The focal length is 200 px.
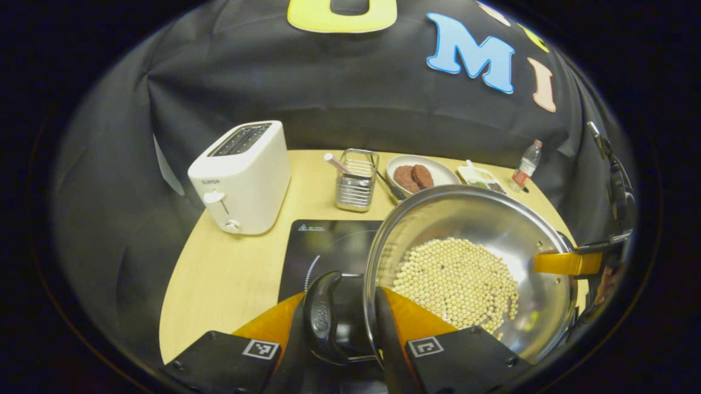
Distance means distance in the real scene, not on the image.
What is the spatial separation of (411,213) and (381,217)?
0.713 feet

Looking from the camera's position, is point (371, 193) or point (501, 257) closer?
point (501, 257)

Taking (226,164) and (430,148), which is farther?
(430,148)

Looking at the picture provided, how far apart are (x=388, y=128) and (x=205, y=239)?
604 millimetres

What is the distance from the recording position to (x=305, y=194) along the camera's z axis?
454 millimetres

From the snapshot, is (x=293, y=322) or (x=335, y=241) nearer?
(x=293, y=322)

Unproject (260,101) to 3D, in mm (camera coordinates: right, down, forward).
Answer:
(-259, -324, 464)

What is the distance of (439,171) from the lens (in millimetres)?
574

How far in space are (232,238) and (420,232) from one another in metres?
0.346

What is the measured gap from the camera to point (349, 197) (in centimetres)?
41.2

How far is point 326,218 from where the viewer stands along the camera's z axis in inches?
15.82

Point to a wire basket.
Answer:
(357, 181)

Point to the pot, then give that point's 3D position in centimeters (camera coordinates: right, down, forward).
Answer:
(486, 227), at (19.9, 4.7, 22.9)

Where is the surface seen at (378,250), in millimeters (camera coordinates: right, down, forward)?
(22, 47, 147)

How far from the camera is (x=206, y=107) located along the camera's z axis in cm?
43.2

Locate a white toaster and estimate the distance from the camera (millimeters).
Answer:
(243, 175), 252 millimeters

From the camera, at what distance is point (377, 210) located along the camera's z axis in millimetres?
428

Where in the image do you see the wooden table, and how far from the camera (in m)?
(225, 277), 0.266 m

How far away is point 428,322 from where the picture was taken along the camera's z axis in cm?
8.1

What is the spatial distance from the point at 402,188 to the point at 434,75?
1.330 feet

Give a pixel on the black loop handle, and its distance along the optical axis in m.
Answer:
(323, 317), 0.095 m

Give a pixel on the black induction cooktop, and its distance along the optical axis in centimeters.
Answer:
[323, 246], 29.1 centimeters

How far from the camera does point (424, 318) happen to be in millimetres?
86
